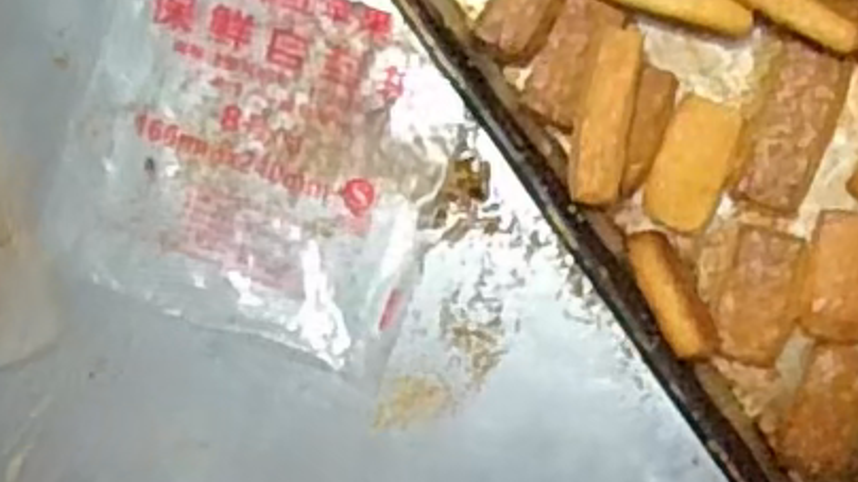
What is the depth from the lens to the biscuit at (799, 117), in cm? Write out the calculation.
Opposite edges: (816, 49), (758, 212)
True size across the line of sight ≈ 7.3 cm
Size in pixels = sqrt((816 - 758)^2 + (212 - 49)^2) = 173 px
Focal length ≈ 1190 px
Distance from the camera = focal length * true size / size in pixels = 1190 * 7.3 / 173 = 50.2 cm
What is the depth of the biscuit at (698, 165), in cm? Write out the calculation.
Opposite edges: (717, 101), (665, 230)
True size across the line of sight ≈ 5.9 cm
Size in pixels = sqrt((717 - 665)^2 + (230 - 101)^2) = 139 px
Distance from the camera = focal length * true size / size in pixels = 1190 * 5.9 / 139 = 50.5 cm
